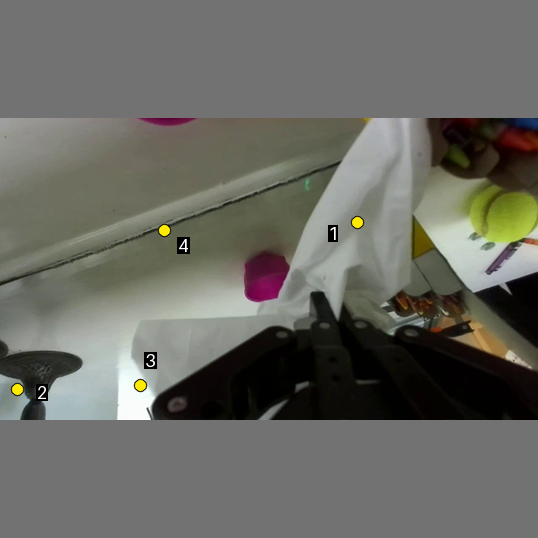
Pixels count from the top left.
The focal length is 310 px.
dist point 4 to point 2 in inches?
Around 15.2 inches.

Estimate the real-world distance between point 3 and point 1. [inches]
My estimate is 22.0 inches.

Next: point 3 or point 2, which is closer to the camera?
Point 2 is nearer the lens.

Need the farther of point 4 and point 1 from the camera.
point 4

